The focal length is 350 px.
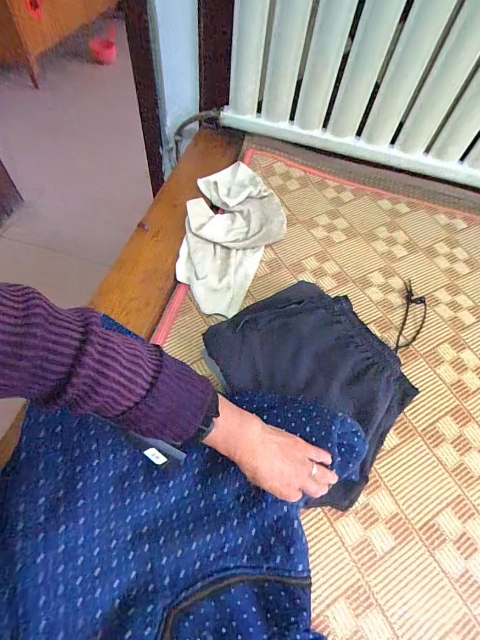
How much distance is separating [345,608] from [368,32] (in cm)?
95.4

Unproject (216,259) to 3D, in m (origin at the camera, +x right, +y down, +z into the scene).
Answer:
(-0.049, -0.123, 0.709)

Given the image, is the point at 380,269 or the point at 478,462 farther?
the point at 380,269

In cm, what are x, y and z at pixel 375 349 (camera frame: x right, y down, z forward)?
(22.4, 4.9, 57.2)

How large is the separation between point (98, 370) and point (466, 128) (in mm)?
906

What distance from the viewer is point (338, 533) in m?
0.493

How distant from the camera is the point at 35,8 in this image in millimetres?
1567

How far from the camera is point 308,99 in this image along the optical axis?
797 mm

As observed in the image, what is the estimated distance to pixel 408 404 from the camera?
0.592 meters

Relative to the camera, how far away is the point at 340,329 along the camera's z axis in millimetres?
574

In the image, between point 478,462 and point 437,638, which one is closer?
point 437,638

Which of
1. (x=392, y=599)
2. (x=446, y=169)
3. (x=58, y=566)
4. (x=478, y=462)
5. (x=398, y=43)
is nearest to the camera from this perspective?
(x=58, y=566)

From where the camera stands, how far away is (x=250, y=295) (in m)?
0.692

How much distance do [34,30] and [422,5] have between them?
6.345 ft

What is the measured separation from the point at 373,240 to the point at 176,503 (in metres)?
0.672

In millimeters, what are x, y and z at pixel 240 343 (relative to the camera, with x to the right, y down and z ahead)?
(0, 38, 552)

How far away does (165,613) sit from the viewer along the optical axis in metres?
0.414

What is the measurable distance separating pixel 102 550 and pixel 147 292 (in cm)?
39.7

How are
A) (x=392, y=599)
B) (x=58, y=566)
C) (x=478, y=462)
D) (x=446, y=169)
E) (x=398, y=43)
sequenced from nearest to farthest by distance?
(x=58, y=566), (x=392, y=599), (x=478, y=462), (x=398, y=43), (x=446, y=169)

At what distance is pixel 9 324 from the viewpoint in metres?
0.251

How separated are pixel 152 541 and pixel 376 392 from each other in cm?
38.8

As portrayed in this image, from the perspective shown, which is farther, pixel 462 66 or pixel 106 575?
pixel 462 66

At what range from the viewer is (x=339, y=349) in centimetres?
56.4
